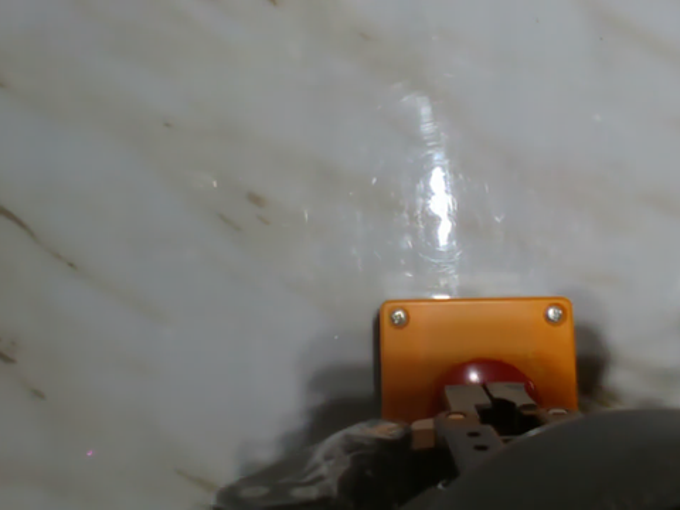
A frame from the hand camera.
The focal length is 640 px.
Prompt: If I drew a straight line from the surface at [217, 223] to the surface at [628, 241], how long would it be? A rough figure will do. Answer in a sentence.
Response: Going straight from the surface at [217, 223] to the surface at [628, 241] covers 8 inches.

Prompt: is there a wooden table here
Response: No.

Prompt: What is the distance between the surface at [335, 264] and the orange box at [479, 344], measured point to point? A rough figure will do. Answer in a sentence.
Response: The orange box at [479, 344] lies at a distance from the surface at [335, 264] of about 4 inches.

